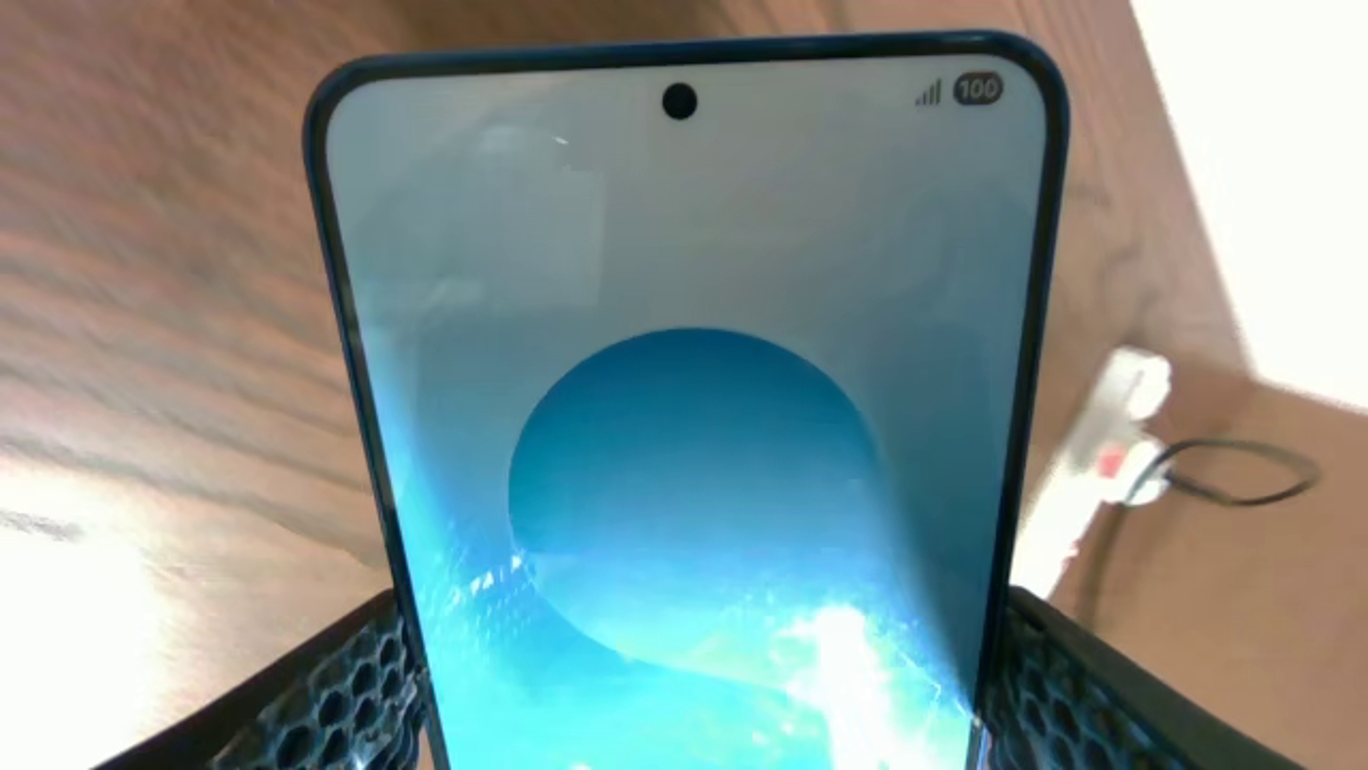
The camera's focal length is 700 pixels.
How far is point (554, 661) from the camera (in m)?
0.088
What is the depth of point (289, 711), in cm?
6.6
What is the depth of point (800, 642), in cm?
8.7
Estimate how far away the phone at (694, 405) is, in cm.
7.8
